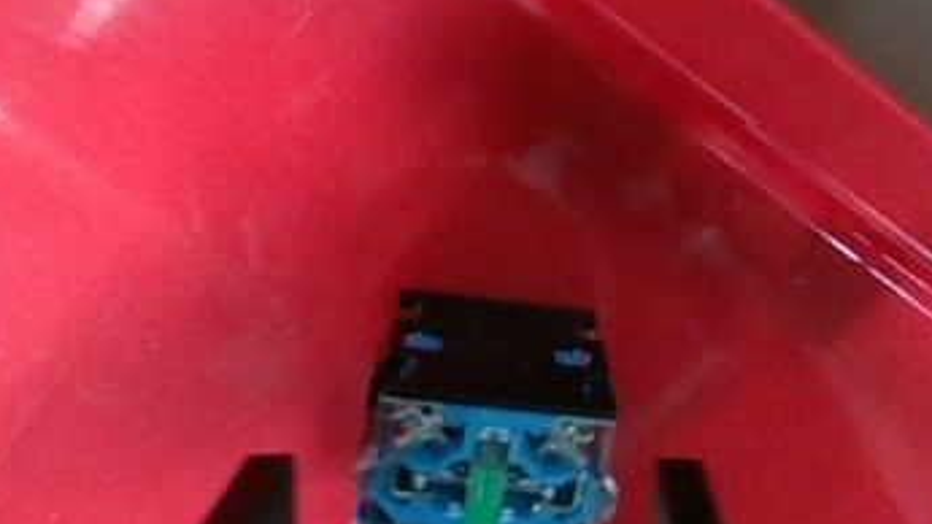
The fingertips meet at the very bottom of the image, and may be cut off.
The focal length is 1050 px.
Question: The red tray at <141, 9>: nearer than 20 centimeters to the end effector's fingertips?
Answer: Yes.

